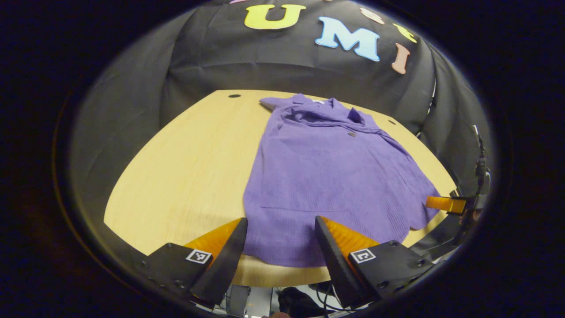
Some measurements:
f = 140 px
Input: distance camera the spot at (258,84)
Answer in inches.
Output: I'd estimate 24.7 in.
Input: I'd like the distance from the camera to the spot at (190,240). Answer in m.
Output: The spot at (190,240) sits about 0.117 m away.
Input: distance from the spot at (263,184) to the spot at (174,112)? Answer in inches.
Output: My estimate is 37.5 in.
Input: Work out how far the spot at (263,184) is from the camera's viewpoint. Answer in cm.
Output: I'd say 19.8 cm.
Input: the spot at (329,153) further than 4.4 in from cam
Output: Yes
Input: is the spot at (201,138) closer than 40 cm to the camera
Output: Yes
